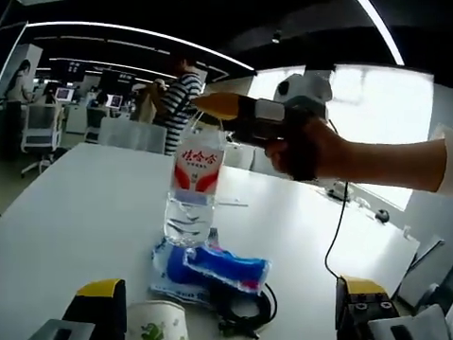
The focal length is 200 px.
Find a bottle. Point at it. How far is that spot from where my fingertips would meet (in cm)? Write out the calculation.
Where the fingertips would meet: pixel (227, 269), depth ≈ 12.4 cm
Bottle: pixel (200, 152), depth ≈ 19.2 cm
Ahead = object depth − fingertip depth = 19.2 − 12.4 = 6.8 cm
Right of the fingertips ≈ -2.7 cm
Down from the fingertips ≈ -9.0 cm
Distance = √(ahead² + right² + down²) = √(6.8² + (-2.7)² + (-9.0)²) = 11.6 cm
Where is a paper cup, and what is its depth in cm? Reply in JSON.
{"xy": [159, 339], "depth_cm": 14.1}
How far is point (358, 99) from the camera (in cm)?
221.6
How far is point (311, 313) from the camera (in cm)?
29.0
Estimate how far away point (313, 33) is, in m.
2.224
